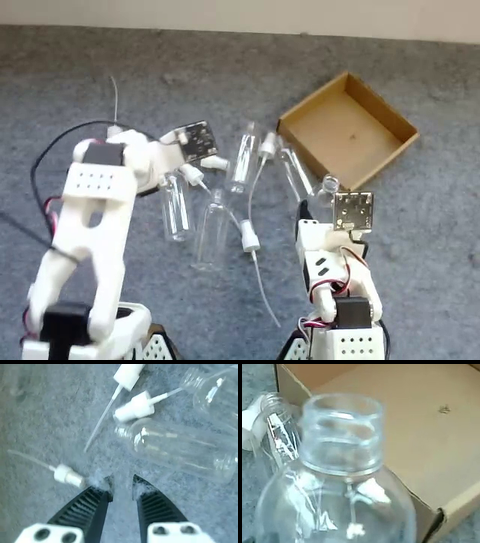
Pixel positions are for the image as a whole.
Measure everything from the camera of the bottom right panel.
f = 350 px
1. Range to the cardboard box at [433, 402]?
10.7 inches
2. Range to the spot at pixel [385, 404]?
10.5 inches
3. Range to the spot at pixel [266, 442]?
9.2 inches
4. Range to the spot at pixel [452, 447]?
9.7 inches
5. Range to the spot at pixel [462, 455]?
9.5 inches
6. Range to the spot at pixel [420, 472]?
9.1 inches
